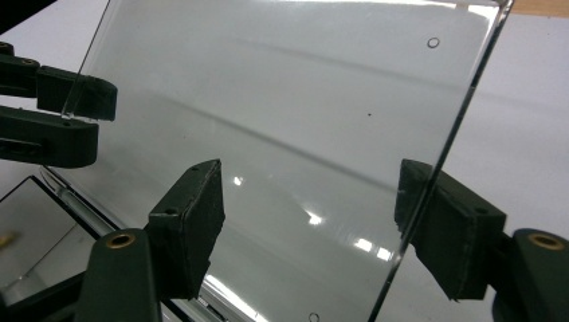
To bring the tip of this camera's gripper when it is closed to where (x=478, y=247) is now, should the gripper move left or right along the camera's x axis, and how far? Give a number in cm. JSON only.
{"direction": "right", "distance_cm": 3.6}

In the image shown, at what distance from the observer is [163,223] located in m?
0.064

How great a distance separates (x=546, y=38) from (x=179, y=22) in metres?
0.334

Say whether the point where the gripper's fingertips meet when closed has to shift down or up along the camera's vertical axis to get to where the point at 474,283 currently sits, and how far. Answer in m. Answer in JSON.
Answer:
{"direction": "down", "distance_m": 0.023}

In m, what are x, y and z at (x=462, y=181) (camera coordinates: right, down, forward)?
(0.094, 0.011, 0.153)

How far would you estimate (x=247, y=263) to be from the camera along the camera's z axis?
0.151m

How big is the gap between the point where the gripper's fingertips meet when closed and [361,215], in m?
0.057

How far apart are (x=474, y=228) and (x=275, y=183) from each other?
0.396 feet

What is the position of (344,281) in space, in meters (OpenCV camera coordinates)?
(0.028, 0.057, 0.137)

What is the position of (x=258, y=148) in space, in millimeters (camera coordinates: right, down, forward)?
(-17, -8, 196)

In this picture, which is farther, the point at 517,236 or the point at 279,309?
the point at 279,309

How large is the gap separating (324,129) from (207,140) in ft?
0.274

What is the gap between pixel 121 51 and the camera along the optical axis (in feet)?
1.036

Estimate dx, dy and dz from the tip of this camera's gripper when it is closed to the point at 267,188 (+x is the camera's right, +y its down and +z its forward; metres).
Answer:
(-0.019, 0.010, 0.063)

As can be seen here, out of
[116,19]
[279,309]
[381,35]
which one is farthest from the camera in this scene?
[116,19]

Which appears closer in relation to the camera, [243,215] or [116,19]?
[243,215]

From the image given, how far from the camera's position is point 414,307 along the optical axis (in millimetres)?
125

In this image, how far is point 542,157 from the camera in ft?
0.498

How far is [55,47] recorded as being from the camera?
0.357m

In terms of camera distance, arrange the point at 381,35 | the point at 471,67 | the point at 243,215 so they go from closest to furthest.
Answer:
the point at 243,215 → the point at 471,67 → the point at 381,35

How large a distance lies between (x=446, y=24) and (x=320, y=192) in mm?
179

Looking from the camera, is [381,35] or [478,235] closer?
[478,235]

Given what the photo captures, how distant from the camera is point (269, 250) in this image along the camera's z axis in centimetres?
15.3

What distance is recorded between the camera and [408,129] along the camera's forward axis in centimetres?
17.9

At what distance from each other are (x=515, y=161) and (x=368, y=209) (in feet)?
0.270

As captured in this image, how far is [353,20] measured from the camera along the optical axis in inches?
10.21

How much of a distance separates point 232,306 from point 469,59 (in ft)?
0.717
